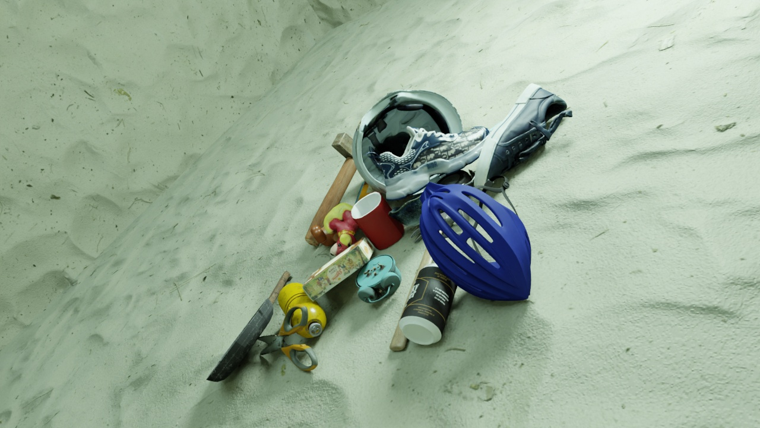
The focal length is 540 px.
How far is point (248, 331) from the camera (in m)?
1.183
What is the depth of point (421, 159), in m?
1.120
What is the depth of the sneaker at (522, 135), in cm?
113.4
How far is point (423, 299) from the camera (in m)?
0.880
